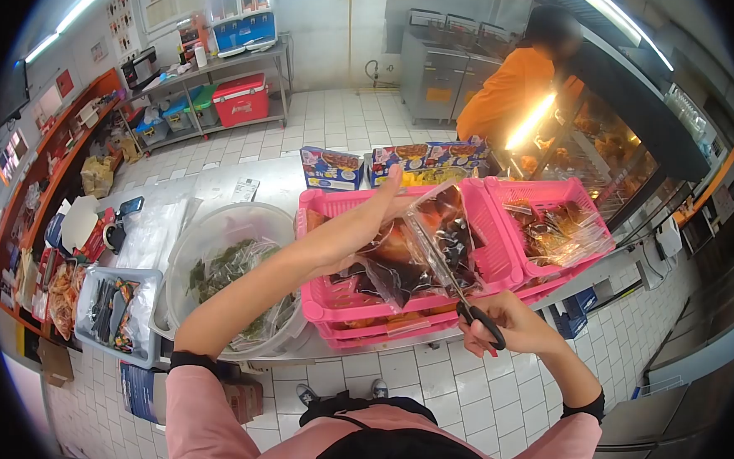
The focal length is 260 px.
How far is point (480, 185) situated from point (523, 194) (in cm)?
14.9

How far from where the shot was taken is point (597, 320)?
132.9 centimetres

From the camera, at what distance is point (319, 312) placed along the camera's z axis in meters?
0.275

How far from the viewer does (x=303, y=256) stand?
0.214 m

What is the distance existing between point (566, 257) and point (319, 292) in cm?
38.9

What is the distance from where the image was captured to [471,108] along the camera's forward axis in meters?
1.032

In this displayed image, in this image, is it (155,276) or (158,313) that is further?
(155,276)

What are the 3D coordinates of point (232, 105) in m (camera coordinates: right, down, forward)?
(-1.236, -1.119, 1.909)

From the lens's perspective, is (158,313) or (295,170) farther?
(295,170)

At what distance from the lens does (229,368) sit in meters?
1.170

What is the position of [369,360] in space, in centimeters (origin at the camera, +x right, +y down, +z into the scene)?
(0.8, 71.4, 127.3)

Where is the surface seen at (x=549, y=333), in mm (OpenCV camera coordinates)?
(187, 109, 199)

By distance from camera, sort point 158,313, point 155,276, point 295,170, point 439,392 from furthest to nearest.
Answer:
point 439,392 > point 295,170 > point 155,276 > point 158,313

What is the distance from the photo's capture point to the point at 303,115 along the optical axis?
251.2cm

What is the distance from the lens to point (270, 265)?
0.712ft

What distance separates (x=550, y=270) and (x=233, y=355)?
49.6 centimetres

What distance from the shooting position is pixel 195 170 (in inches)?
79.23

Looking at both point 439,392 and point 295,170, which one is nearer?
point 295,170

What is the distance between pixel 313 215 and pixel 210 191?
0.699m

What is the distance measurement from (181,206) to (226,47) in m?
1.789

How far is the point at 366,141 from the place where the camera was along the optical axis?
2.238 metres

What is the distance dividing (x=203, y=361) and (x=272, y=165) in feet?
2.594

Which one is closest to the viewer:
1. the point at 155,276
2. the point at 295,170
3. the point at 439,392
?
the point at 155,276
